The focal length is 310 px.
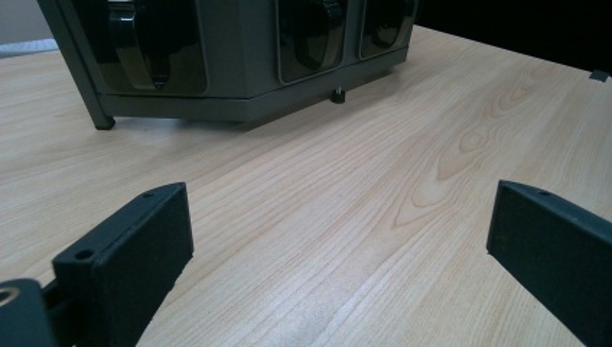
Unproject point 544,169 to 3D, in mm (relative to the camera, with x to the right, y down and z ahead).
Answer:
(199, -4, 259)

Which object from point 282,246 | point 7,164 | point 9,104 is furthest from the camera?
point 9,104

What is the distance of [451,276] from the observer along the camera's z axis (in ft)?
0.565

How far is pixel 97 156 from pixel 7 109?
0.127 metres

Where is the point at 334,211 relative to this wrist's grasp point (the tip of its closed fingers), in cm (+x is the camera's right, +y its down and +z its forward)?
(0.9, 1.7, 9.3)

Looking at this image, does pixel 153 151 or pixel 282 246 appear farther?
pixel 153 151

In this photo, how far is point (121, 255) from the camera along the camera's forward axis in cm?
6.2

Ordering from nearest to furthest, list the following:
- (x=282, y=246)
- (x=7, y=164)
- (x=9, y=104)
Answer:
(x=282, y=246)
(x=7, y=164)
(x=9, y=104)

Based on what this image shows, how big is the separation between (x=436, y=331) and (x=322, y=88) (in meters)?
0.222

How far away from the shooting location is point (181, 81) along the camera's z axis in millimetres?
230

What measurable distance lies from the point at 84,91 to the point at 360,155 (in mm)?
221

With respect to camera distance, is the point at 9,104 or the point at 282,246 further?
the point at 9,104

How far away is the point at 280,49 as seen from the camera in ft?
0.786

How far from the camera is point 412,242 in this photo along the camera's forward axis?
190 mm

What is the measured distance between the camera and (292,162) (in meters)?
0.246

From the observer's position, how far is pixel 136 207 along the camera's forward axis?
7.4 centimetres

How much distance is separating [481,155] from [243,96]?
0.679 feet

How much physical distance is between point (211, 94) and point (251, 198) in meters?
0.090

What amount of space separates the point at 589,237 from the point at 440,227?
0.140 metres

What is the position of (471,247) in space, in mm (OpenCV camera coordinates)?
(100, 45, 189)

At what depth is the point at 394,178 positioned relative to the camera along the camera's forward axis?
23.7 cm

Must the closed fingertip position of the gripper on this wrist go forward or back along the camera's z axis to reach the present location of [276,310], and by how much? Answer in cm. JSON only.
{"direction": "forward", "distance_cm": 3.8}

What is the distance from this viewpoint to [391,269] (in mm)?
174

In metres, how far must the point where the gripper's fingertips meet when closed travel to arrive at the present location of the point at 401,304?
0.083

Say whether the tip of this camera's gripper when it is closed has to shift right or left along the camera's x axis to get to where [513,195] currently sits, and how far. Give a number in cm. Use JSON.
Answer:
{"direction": "right", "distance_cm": 4.7}

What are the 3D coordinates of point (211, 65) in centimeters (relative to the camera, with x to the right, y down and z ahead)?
(-6.9, -7.8, 22.6)

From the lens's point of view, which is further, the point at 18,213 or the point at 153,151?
the point at 153,151
